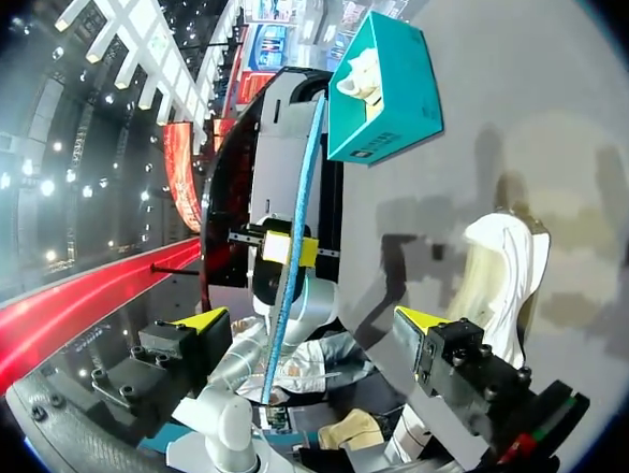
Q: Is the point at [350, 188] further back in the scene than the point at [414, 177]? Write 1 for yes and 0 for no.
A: 1
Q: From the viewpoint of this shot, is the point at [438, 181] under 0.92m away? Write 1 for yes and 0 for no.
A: 1
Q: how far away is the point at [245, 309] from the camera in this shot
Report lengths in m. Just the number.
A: 2.62
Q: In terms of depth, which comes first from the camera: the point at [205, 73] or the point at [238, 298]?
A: point at [238, 298]
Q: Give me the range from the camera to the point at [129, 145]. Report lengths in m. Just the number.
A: 3.96
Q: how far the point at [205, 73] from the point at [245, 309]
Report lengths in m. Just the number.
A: 7.23
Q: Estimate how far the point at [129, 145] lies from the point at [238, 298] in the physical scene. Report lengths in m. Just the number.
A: 4.97
